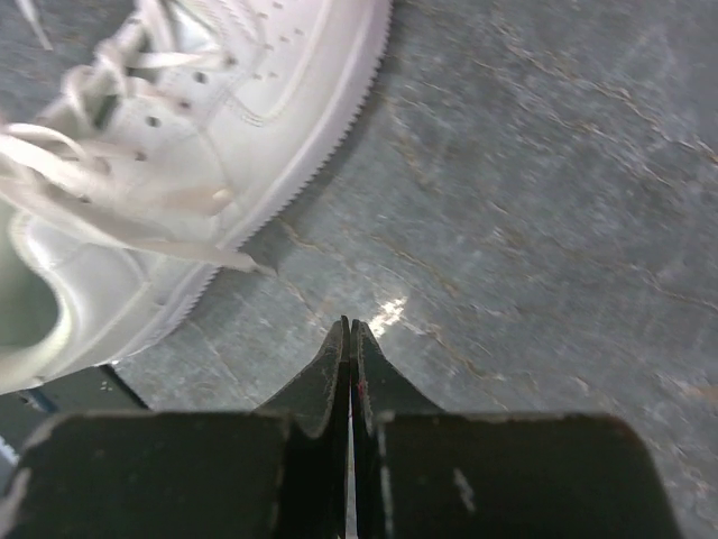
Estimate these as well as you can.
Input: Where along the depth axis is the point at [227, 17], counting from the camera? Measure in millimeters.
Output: around 168 mm
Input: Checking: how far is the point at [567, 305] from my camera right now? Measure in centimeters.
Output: around 23.1 cm
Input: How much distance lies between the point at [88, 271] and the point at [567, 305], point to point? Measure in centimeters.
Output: around 22.6 cm
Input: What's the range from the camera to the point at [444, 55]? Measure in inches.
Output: around 8.6 in
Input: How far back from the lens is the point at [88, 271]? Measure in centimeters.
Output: around 17.1 cm
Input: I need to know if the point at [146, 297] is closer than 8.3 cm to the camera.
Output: no
